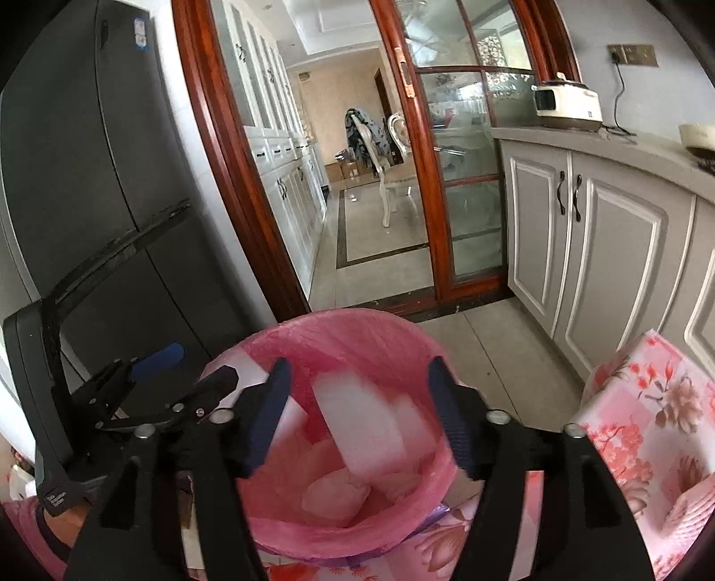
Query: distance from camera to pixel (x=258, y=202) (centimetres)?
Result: Looks like 101.5 centimetres.
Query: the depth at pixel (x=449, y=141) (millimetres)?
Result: The depth is 963 millimetres.
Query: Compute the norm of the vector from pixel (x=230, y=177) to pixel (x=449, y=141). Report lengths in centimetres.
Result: roughly 87.5 centimetres
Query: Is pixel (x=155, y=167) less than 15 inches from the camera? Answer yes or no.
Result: no
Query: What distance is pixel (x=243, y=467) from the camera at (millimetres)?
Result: Its depth is about 63 millimetres.
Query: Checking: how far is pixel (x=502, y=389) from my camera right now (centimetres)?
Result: Somewhere near 84.5 centimetres.
